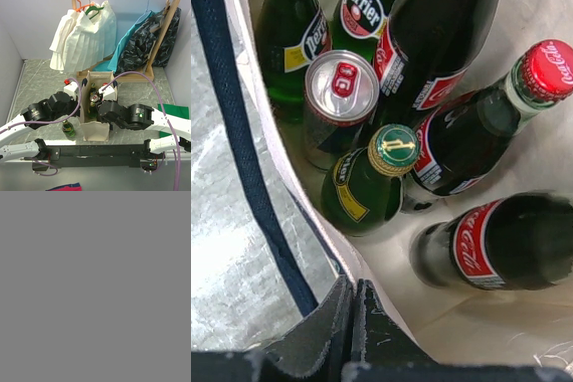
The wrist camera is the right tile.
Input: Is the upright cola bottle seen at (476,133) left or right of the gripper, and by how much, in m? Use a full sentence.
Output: In the left-right direction, the upright cola bottle seen at (476,133) is displaced from the claw by 0.064 metres to the right.
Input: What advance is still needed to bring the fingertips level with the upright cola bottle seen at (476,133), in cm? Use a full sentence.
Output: For the fingertips to be even with the upright cola bottle seen at (476,133), the arm must advance 11.5 centimetres.
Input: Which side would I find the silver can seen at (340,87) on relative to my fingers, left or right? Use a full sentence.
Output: With respect to the fingers, the silver can seen at (340,87) is located on the left.
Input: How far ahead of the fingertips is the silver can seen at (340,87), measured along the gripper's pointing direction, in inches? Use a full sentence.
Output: Along the tool axis, the silver can seen at (340,87) sits beyond the tool tip by 6.7 inches.
